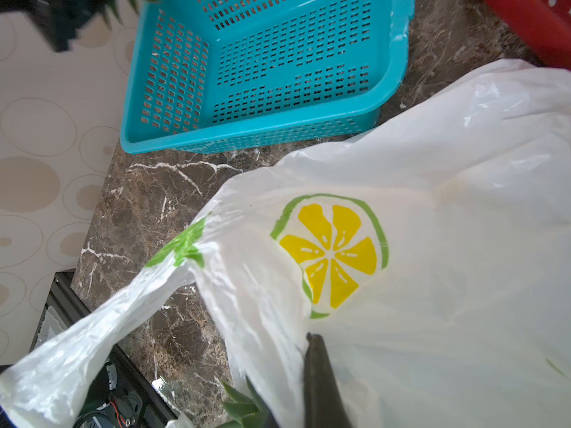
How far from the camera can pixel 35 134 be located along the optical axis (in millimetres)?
514

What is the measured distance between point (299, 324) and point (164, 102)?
0.383 meters

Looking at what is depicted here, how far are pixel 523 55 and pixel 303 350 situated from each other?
0.310 meters

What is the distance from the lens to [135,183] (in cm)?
50.1

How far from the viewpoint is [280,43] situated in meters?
0.357

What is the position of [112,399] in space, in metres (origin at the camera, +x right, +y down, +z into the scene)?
(-0.279, 0.281, 0.417)

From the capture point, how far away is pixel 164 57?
0.369m

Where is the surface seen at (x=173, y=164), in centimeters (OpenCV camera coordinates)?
(-19.9, -8.3, 44.9)

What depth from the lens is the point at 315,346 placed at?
0.275 feet

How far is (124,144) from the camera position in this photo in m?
0.326

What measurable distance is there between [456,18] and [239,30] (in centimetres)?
31.8

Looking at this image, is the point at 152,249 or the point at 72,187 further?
the point at 72,187

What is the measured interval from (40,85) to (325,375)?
69.9 cm

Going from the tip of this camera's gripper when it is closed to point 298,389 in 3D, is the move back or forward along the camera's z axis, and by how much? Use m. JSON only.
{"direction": "back", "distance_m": 0.027}

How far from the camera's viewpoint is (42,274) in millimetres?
589

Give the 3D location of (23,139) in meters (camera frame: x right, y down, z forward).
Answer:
(-0.500, -0.133, 0.504)

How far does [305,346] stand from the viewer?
8.4 cm

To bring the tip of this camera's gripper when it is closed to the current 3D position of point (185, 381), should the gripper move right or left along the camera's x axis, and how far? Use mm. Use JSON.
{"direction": "left", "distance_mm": 153}

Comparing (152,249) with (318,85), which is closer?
(318,85)

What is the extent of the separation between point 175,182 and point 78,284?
1.105ft

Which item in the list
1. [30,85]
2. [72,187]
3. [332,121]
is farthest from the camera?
[72,187]

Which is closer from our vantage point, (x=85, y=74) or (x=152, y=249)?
(x=152, y=249)

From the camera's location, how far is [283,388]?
2.68 inches

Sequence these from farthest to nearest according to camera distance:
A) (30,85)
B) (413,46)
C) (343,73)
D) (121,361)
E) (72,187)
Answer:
(72,187) → (30,85) → (121,361) → (343,73) → (413,46)

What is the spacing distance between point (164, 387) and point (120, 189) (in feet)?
1.187

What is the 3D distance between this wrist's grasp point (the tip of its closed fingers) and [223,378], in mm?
295

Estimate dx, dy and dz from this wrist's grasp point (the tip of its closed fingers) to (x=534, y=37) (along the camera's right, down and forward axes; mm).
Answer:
(204, -191, 90)
